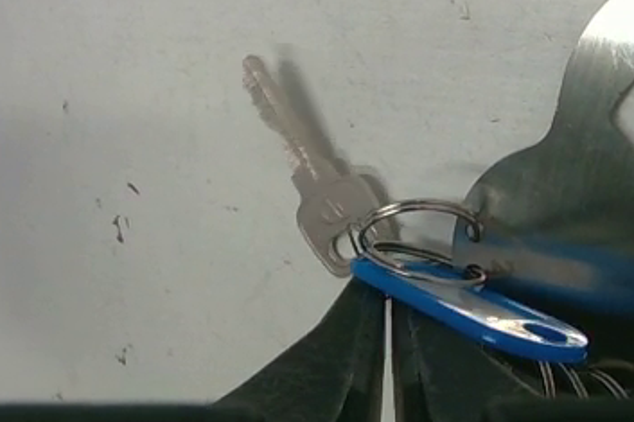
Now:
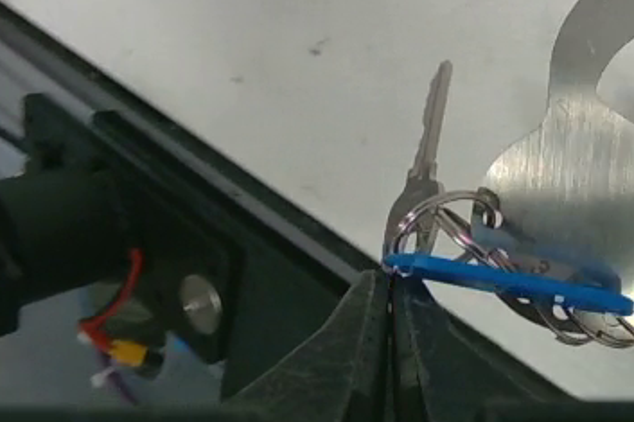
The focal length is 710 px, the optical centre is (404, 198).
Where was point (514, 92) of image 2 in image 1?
hidden
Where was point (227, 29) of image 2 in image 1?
[37, 339]
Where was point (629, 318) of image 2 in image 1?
out of view
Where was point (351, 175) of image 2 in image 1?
out of view
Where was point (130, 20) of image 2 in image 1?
out of view
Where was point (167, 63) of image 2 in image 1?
out of view
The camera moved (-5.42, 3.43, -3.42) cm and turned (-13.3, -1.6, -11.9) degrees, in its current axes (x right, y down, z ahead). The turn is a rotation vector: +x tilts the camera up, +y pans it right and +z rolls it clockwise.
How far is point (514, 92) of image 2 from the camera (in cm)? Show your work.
Same point in image 1: hidden, so can't triangulate
Depth ≈ 21.6 cm
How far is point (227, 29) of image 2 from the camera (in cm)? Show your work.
Same point in image 1: (37, 339)
Lens distortion: small
Without the rotation = (37, 339) rotated by (13.3, 1.6, 11.9) degrees = (60, 98)
Disparity in x = 60 - 227 = -167 px
Pixels from centre = 60 - 404 = -344 px
Depth = (focal length * move right - pixels from centre * move ahead) / disparity = (710 * (-5.42) - (-344) * (-3.42)) / (-167) = (-3848.2 - 1176.48) / (-167) = -5024.68 / (-167) = 30.1 cm
